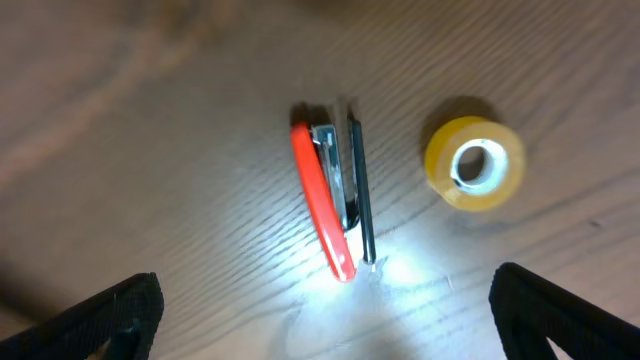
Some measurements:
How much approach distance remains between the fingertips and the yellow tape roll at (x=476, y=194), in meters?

around 0.104 m

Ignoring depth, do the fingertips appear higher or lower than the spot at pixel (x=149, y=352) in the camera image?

higher

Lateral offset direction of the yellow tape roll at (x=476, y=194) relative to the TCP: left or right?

right

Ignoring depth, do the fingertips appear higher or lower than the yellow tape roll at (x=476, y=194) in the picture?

lower

